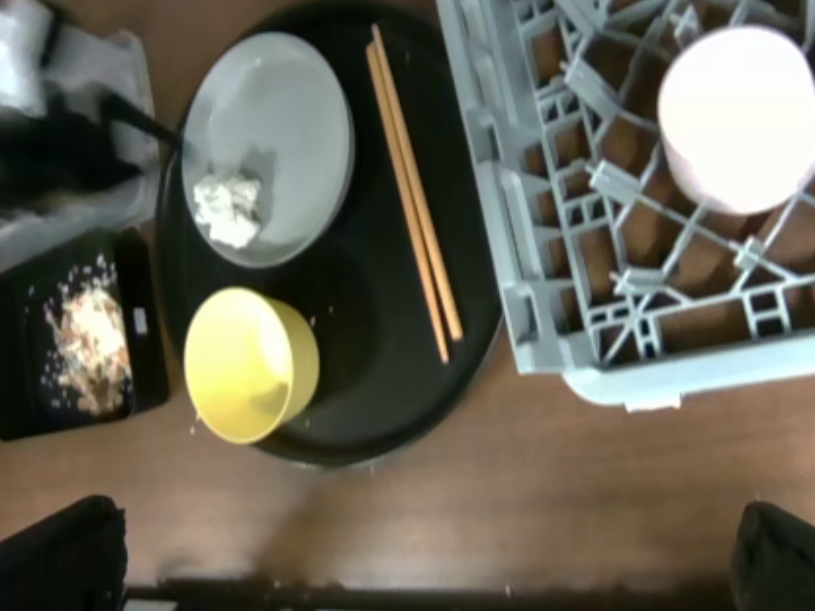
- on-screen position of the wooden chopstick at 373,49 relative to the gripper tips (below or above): Above.
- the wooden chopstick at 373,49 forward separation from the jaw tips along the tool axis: 17 inches.
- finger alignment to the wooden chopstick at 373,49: Left: 2 inches, up: 2 inches.
